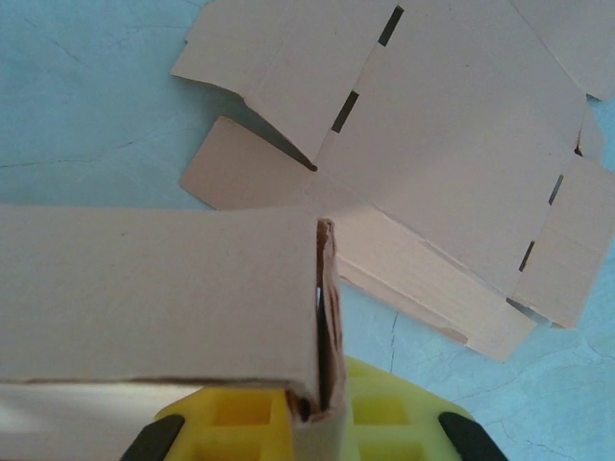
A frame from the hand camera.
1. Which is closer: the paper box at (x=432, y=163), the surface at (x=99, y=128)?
The surface at (x=99, y=128).
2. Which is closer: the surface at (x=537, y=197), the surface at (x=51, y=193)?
The surface at (x=51, y=193).
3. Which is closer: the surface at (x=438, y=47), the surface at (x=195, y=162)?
The surface at (x=195, y=162).
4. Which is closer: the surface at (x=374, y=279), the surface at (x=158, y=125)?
The surface at (x=158, y=125).
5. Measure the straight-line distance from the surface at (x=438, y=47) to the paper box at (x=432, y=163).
5.5 centimetres.
